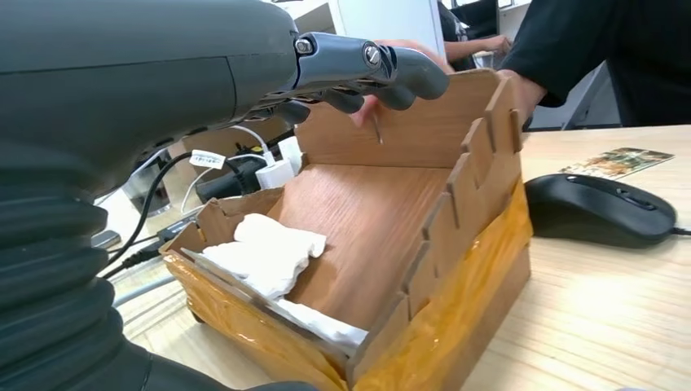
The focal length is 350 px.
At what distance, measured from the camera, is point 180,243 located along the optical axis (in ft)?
0.853

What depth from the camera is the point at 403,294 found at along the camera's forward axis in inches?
4.89
